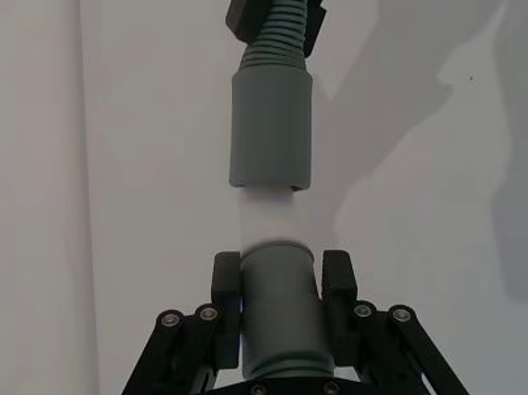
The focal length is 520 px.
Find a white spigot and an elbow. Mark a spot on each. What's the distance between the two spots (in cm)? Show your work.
White spigot: pixel (271, 216), depth ≈ 16.9 cm
Elbow: pixel (279, 314), depth ≈ 15.4 cm
Difference across the image ≈ 2.9 cm
Depth difference = 16.9 - 15.4 = 1.5 cm
Distance = sqrt(difference across the image^2 + depth difference^2) = sqrt(2.9^2 + 1.5^2) = 3.3 cm
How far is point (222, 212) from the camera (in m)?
0.304
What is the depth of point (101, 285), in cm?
34.7
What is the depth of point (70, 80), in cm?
41.9
